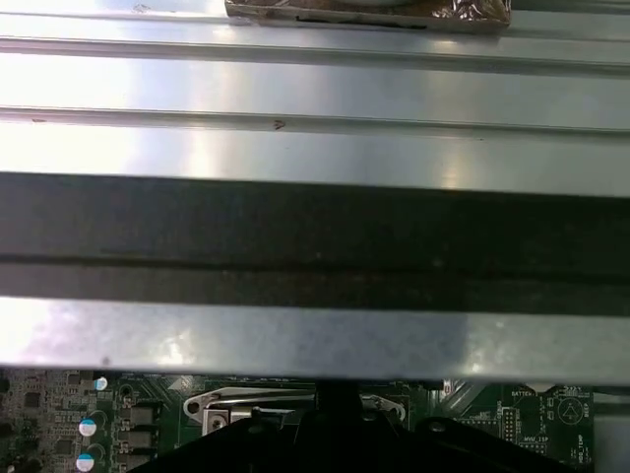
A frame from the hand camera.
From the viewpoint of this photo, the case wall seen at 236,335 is 37 mm away.
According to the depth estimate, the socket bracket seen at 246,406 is 178 mm from the camera.
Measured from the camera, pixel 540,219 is 38 mm away.
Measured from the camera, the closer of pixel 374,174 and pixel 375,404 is pixel 375,404.
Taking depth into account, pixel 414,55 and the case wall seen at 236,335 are 227 mm apart.
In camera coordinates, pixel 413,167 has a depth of 221 mm.
